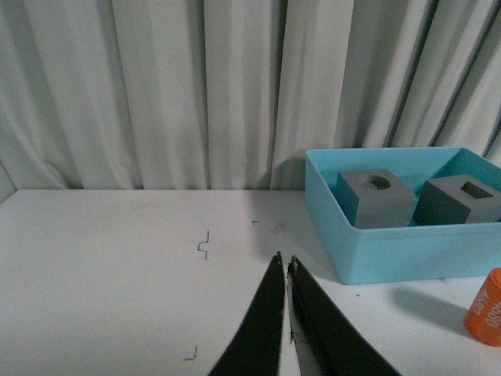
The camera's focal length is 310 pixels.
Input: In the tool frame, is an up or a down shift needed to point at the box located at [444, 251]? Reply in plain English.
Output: In gripper coordinates, the vertical direction toward the box located at [444, 251] is down.
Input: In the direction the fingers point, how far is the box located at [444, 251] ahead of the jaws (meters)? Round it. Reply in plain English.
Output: Moving straight along its axis, the tool tip reaches the level of the box located at [444, 251] after 0.24 meters.
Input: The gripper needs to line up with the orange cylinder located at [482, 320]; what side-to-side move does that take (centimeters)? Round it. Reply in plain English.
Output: To line the gripper up with the orange cylinder located at [482, 320], it needs to move 26 centimeters right.
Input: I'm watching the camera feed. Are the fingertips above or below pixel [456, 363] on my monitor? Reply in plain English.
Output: In the image, the fingertips are above pixel [456, 363].
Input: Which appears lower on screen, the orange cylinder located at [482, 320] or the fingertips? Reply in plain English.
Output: The orange cylinder located at [482, 320] is lower in the image.
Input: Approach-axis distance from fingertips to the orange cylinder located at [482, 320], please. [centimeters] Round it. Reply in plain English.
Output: Along the gripper's pointing direction, the orange cylinder located at [482, 320] lies ahead of the fingertips by 16 centimeters.
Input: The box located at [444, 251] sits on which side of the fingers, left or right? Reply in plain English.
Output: In this image, the box located at [444, 251] sits on the gripper's right.
